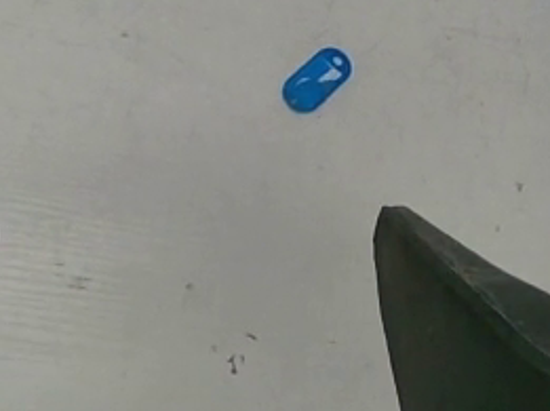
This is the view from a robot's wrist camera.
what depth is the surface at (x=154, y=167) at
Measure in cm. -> About 41.2 centimeters from the camera.
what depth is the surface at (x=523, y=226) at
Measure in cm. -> About 48.1 centimeters from the camera.
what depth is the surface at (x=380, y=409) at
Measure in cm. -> About 42.6 centimeters from the camera.
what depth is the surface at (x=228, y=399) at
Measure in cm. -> About 40.0 centimeters from the camera.
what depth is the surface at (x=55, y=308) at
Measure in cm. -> About 38.1 centimeters from the camera.
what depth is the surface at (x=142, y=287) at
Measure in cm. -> About 39.7 centimeters from the camera.
